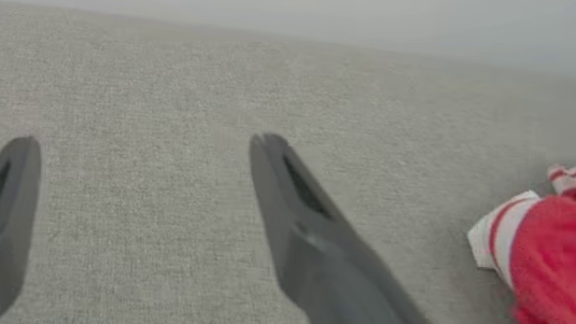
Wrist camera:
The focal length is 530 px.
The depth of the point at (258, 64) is 0.372 m.
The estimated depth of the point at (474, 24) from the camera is 0.710 m.
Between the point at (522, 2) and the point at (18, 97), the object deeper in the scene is the point at (522, 2).
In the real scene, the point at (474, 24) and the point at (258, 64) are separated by 0.431 m, point to point.
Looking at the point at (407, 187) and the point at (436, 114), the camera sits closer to the point at (407, 187).
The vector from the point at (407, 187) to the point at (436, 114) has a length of 0.081 m.
